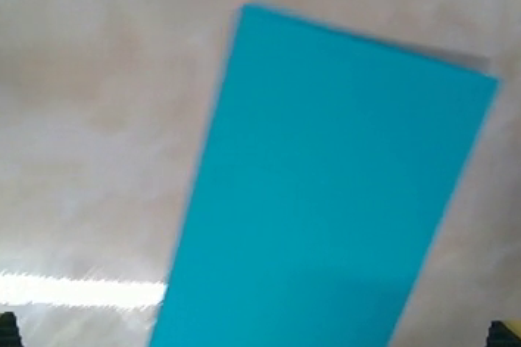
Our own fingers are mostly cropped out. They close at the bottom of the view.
The left/right displacement of the teal paper at (343, 133) relative to the tool tip is 1.1 inches to the right.
Projected onto the approach axis, the distance from the fingertips to the teal paper at (343, 133) comes to 3.5 inches.
